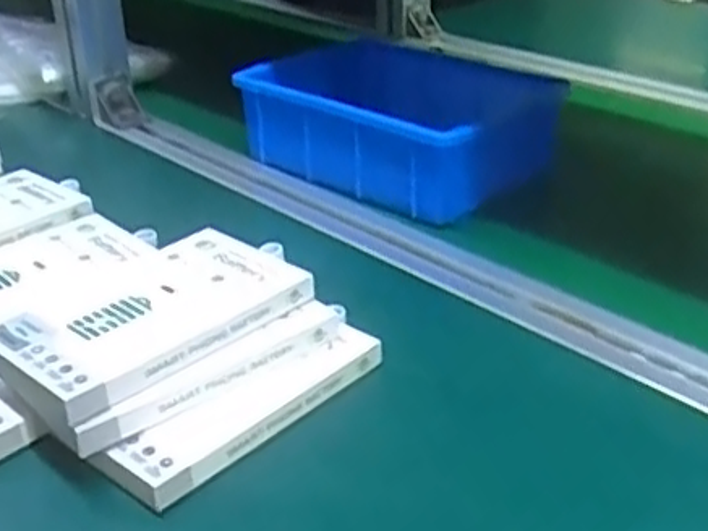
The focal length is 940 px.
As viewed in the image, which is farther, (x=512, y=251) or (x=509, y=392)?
(x=512, y=251)

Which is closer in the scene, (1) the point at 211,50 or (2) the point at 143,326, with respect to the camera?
(2) the point at 143,326

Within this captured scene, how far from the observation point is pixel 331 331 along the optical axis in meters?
0.448

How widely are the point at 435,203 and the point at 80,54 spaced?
0.444 m

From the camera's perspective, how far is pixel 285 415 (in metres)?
0.408

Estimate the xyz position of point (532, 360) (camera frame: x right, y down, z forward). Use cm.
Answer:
(8.3, 4.4, 44.6)

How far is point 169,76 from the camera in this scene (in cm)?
88.3

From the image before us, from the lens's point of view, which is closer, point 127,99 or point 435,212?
point 435,212

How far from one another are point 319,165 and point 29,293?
0.237 m

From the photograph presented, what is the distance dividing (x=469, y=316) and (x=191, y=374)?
0.145 meters

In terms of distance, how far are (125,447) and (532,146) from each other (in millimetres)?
347

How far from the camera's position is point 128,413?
0.384 meters

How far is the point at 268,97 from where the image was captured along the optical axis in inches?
26.47

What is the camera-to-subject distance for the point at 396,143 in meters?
0.595

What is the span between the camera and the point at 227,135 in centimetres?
97.7

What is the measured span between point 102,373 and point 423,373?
15.3cm

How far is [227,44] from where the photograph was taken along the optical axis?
0.865 metres

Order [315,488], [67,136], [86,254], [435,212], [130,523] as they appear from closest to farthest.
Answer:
[130,523]
[315,488]
[86,254]
[435,212]
[67,136]

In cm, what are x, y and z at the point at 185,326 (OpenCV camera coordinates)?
(-7.4, 2.7, 41.3)

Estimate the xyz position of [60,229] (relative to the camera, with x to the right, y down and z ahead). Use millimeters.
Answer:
(-168, -21, 535)

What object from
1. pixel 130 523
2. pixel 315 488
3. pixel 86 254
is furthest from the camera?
pixel 86 254

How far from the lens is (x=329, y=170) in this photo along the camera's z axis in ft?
2.152

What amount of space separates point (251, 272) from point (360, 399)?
0.262 ft
